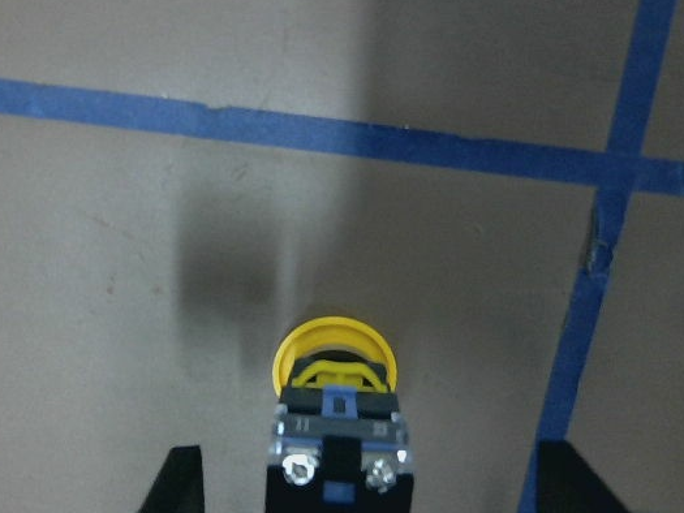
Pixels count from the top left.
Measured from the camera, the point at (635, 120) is 0.175 meters away.
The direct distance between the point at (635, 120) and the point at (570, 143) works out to 0.019 meters.
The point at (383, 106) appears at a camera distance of 0.173 meters.
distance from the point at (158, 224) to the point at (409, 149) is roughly 0.079 meters
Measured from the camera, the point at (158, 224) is 0.182 meters away.
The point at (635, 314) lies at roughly 0.193 meters from the camera.
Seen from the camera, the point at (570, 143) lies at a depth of 0.177 meters.
